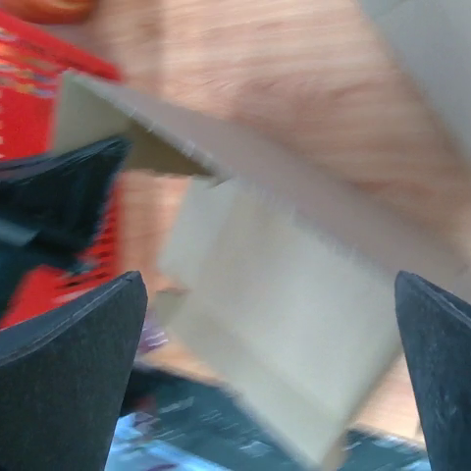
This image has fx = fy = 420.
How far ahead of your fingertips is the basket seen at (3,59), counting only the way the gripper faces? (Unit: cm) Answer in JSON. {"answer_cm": 32.4}
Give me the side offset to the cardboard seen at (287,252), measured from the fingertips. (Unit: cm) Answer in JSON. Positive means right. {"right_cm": 2.6}
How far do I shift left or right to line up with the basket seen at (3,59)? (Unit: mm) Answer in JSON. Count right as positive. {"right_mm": -266}
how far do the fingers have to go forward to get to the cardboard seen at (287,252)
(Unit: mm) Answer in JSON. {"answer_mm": 214}
